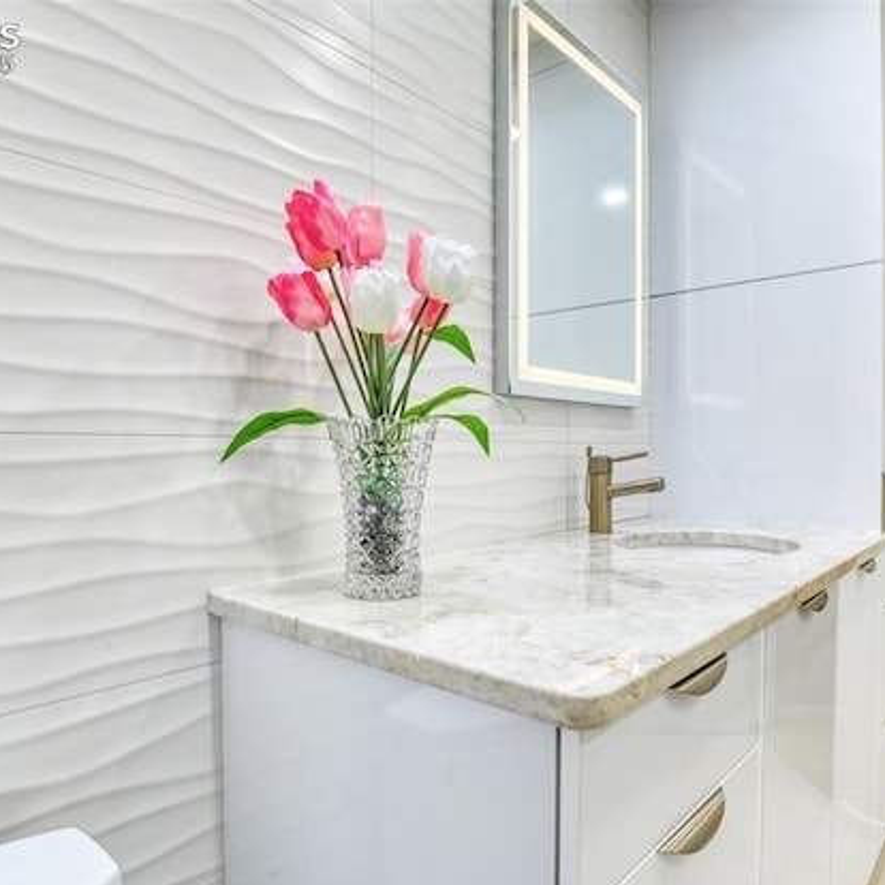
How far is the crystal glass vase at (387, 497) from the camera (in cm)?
84.1
